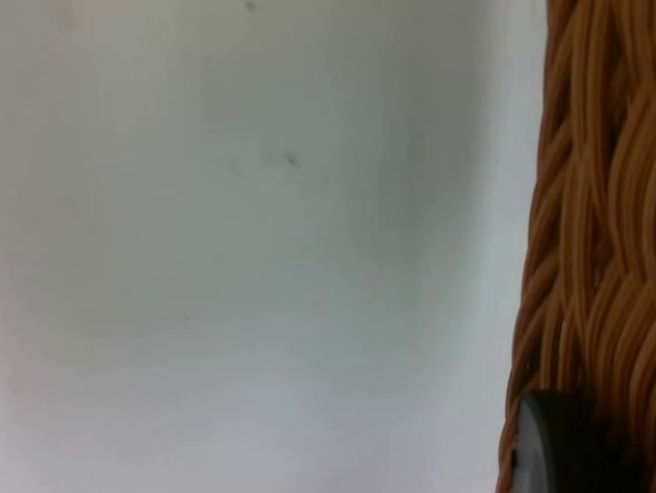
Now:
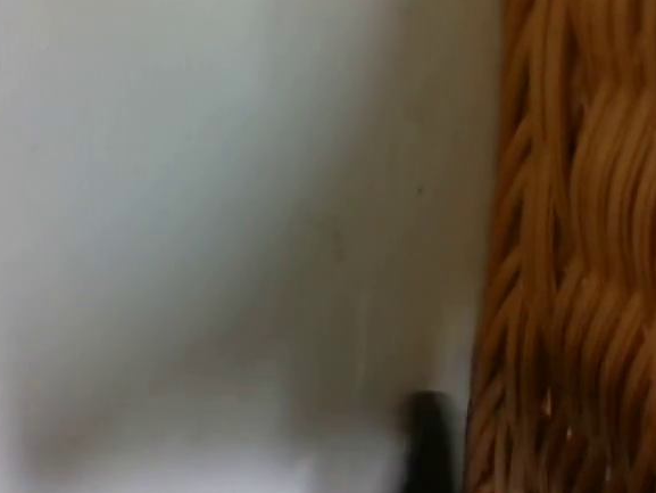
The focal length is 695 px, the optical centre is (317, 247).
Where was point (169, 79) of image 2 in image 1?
out of view
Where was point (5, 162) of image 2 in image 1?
out of view
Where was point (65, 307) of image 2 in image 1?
out of view
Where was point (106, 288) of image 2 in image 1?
out of view
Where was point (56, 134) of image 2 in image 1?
out of view
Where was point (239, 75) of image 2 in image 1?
out of view
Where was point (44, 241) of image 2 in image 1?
out of view
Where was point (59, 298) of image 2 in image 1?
out of view
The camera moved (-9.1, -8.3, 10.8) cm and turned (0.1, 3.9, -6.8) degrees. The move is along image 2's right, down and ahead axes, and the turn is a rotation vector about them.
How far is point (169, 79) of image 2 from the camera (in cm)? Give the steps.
Same point in image 1: out of view, so can't triangulate
Depth by eye: about 8.6 cm
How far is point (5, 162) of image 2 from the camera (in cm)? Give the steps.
Same point in image 1: out of view, so can't triangulate
Depth by eye: about 8.0 cm
